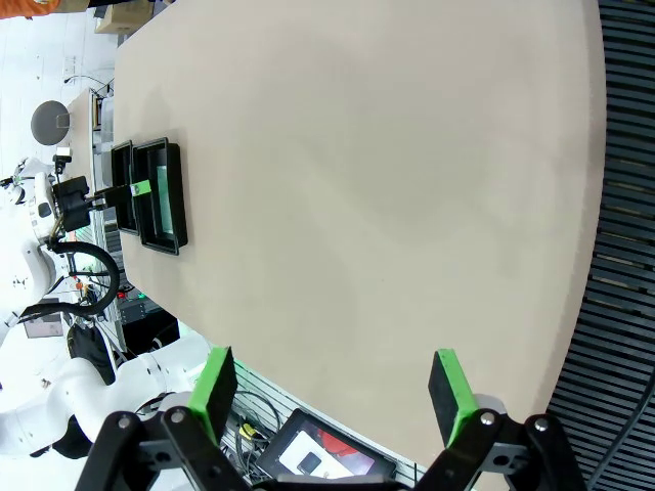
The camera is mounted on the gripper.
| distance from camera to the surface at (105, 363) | 1.679 metres |
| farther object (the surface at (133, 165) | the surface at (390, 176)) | The surface at (133, 165) |
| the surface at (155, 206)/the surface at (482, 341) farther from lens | The surface at (155, 206) |
